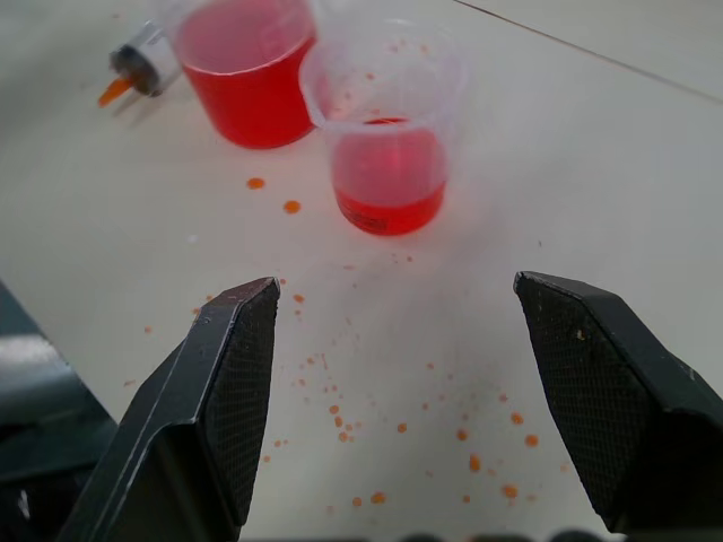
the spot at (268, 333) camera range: 9.3cm
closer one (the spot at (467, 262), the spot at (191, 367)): the spot at (191, 367)
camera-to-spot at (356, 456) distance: 20.5cm
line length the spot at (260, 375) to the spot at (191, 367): 2.0cm
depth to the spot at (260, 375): 8.5cm
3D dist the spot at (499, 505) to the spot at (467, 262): 11.9cm
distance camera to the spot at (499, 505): 18.9cm
